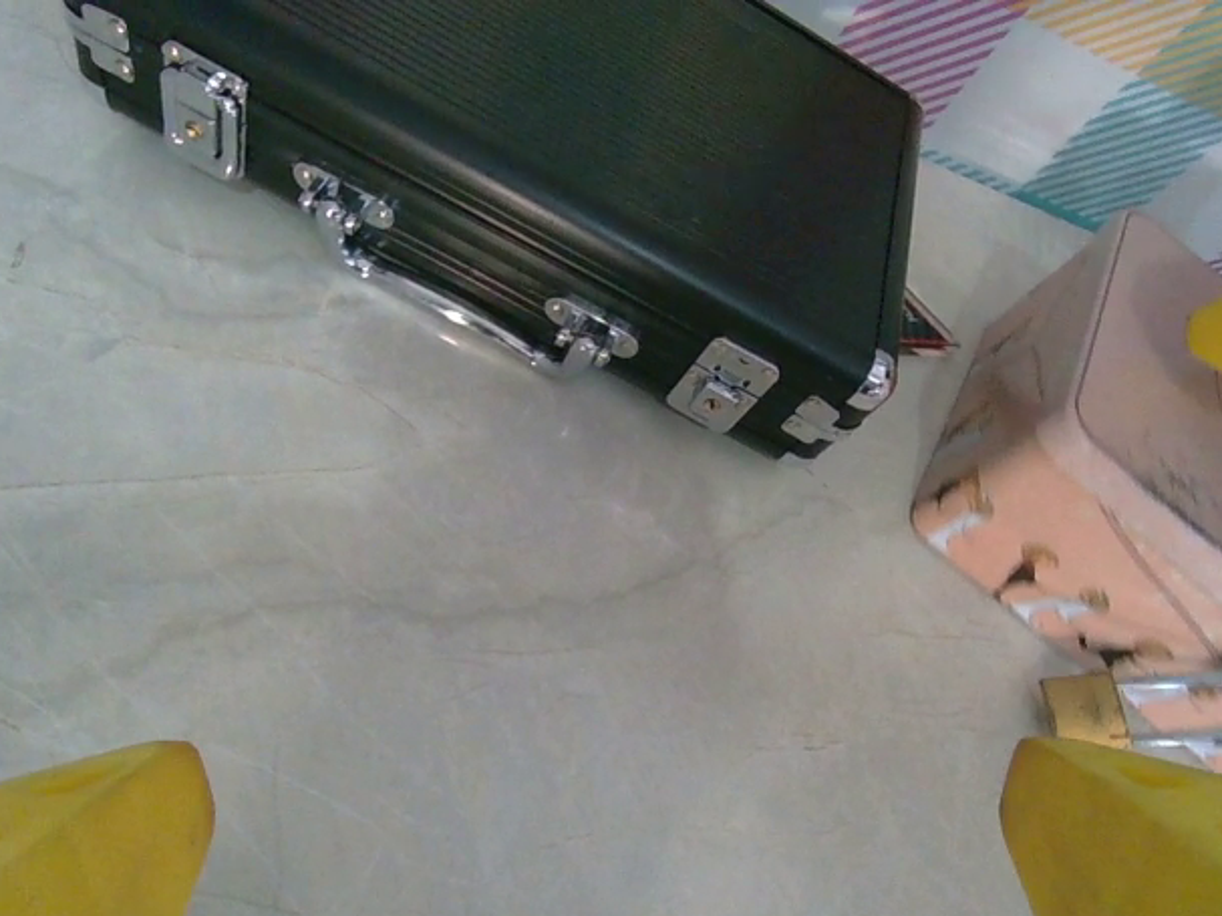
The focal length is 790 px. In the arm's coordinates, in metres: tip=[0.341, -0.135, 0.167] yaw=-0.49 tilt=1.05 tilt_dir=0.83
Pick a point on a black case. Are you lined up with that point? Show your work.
Black case: pixel (635, 182)
Going straight down, the gripper lands at: (384, 882)
Gap right in the picture ≈ 0.042 m
Gap up in the picture ≈ 0.207 m
Picture right, in the arm's axes = (cos(yaw), sin(yaw)) = (cos(-0.49), sin(-0.49)) = (0.882, -0.471)
Picture up, in the arm's axes = (-sin(yaw), cos(yaw)) = (0.471, 0.882)
Move = gap right × picture right + gap up × picture up = 0.042 × (0.882, -0.471) + 0.207 × (0.471, 0.882) = (0.135, 0.163) m
Goal = tip + move = (0.341, -0.135) + (0.135, 0.163) = (0.476, 0.028) m
Distance to move = √(0.135² + 0.163²) = 0.212 m
Lined up (within 0.02 m)? 0.212 ≥ 0.02, so no
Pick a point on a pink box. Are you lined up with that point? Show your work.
Pink box: pixel (1086, 488)
Going straight down, the gripper lands at: (384, 882)
Gap right in the picture ≈ 0.206 m
Gap up in the picture ≈ 0.120 m
Picture right, in the arm's axes = (cos(yaw), sin(yaw)) = (cos(-0.49), sin(-0.49)) = (0.882, -0.471)
Picture up, in the arm's axes = (-sin(yaw), cos(yaw)) = (0.471, 0.882)
Move = gap right × picture right + gap up × picture up = 0.206 × (0.882, -0.471) + 0.120 × (0.471, 0.882) = (0.238, 0.009) m
Goal = tip + move = (0.341, -0.135) + (0.238, 0.009) = (0.579, -0.126) m
Distance to move = √(0.238² + 0.009²) = 0.238 m
Lined up (within 0.02 m)? 0.238 ≥ 0.02, so no
